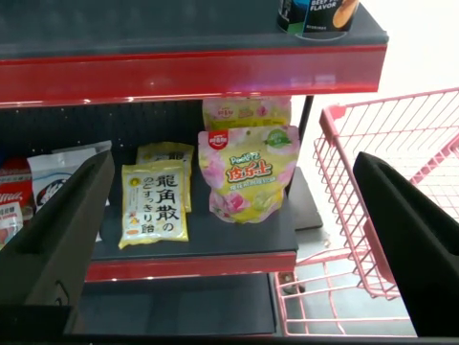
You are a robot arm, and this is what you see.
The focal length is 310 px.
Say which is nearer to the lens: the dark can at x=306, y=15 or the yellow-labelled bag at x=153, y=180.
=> the dark can
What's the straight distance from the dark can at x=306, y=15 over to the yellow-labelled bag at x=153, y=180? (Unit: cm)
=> 47cm
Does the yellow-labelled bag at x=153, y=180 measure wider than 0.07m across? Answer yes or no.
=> yes
